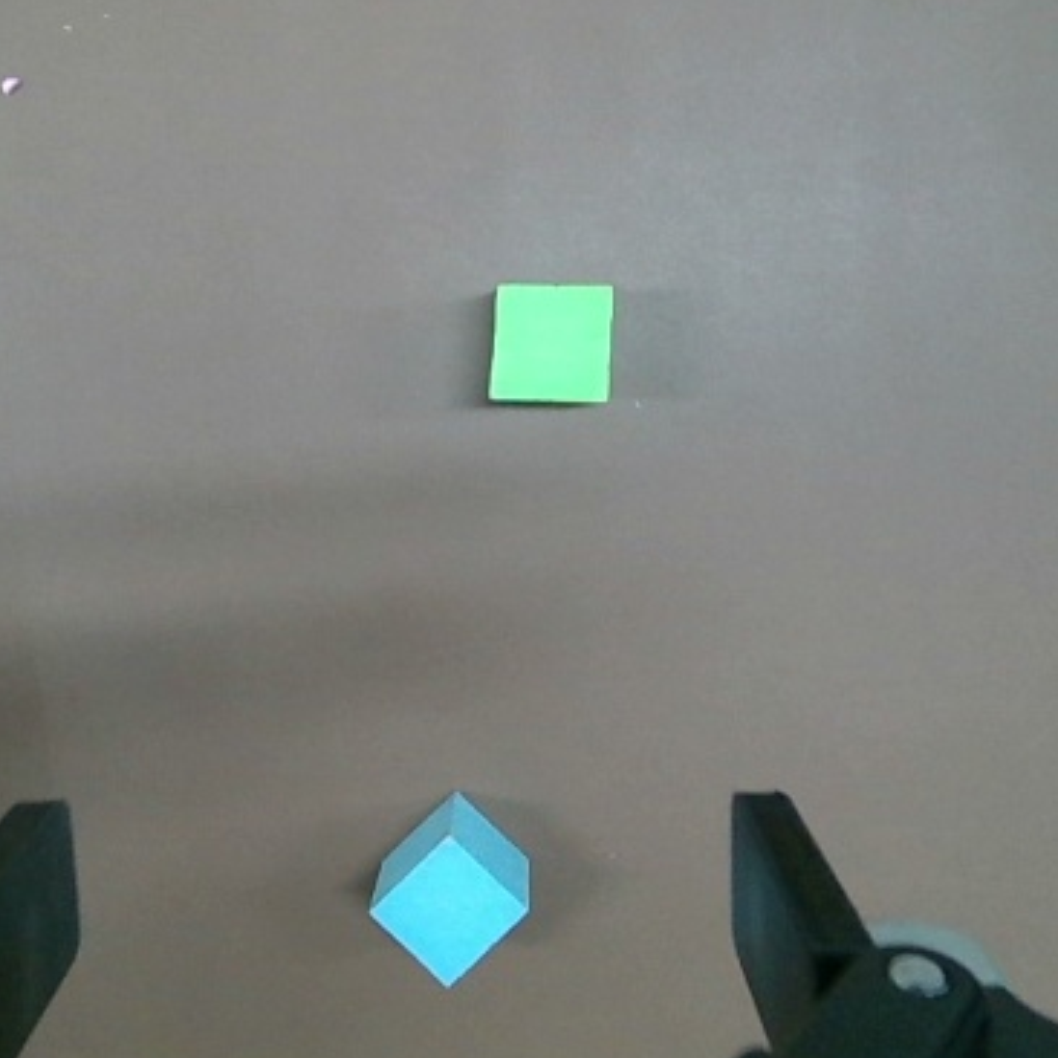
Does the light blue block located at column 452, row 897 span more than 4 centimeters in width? yes
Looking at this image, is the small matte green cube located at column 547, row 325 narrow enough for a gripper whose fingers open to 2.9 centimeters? no
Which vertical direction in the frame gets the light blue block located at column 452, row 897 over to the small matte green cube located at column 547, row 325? up
